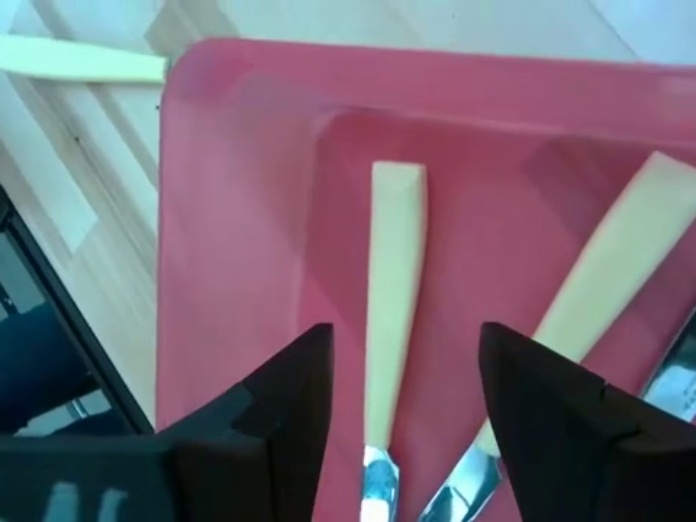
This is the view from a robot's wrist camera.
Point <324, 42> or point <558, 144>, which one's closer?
point <558, 144>
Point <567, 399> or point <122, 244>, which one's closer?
point <567, 399>
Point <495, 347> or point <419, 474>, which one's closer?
point <495, 347>
